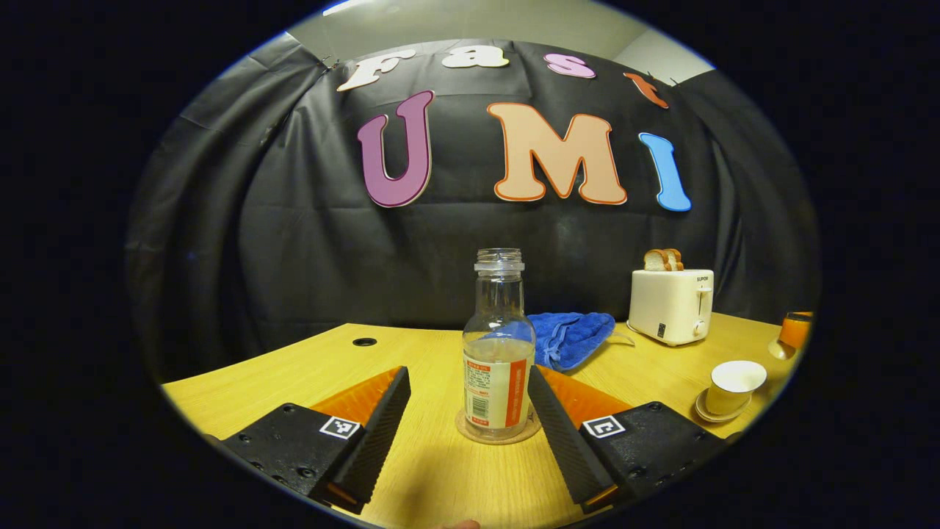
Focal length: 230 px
Side to side, the width of the bottle @ 497,331 is about 5.1 cm.
From the viewpoint of this photo, the coaster @ 533,425 is 17.3 cm away.
